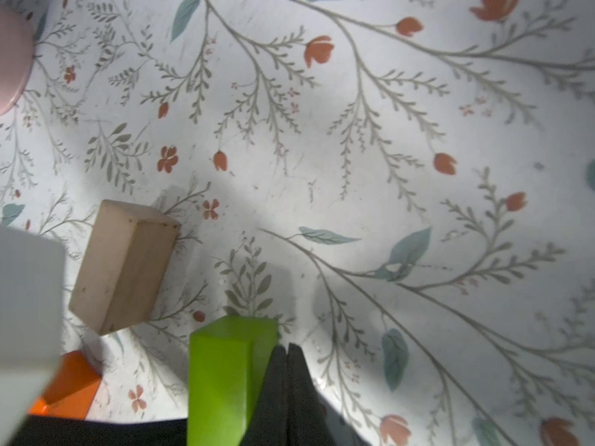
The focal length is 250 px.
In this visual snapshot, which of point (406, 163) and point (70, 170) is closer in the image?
point (406, 163)

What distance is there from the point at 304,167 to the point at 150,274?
0.100 metres

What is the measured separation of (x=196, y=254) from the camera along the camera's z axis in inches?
5.58

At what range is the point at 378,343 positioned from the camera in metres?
0.109

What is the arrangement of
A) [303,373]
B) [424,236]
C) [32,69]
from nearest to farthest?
[303,373]
[424,236]
[32,69]

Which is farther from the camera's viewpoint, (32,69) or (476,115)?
(32,69)

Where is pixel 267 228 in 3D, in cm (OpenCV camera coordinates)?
(-1.6, 0.2, 12.9)

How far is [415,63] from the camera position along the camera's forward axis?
112 mm

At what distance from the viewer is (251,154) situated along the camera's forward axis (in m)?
0.135

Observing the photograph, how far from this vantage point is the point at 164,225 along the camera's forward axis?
0.133 metres

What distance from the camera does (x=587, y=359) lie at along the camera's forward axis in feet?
0.293

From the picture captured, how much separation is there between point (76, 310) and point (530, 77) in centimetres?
23.0

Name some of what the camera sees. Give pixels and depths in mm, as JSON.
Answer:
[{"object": "tan block", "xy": [125, 266], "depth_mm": 123}]

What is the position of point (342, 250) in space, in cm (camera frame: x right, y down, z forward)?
(2.0, 1.2, 11.6)

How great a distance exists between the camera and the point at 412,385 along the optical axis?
10.4 cm

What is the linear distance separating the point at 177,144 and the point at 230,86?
46 mm

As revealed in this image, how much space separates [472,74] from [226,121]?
0.119m

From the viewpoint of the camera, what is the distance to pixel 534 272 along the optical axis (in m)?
0.095
